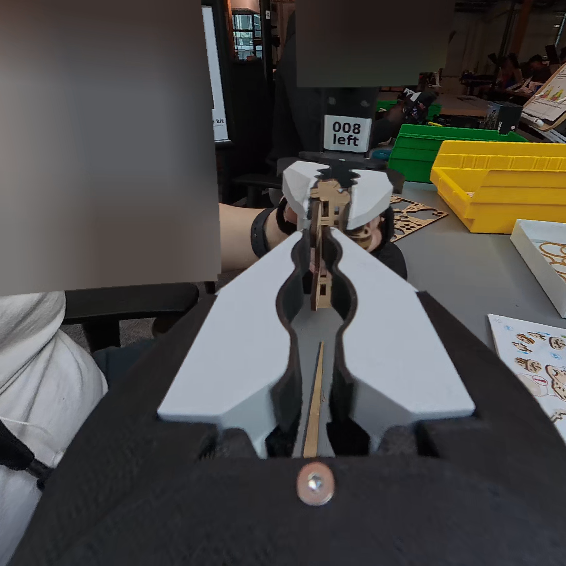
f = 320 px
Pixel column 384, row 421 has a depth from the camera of 3 inches.
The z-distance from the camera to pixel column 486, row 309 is 13 inches.
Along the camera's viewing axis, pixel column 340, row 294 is 4 inches out.
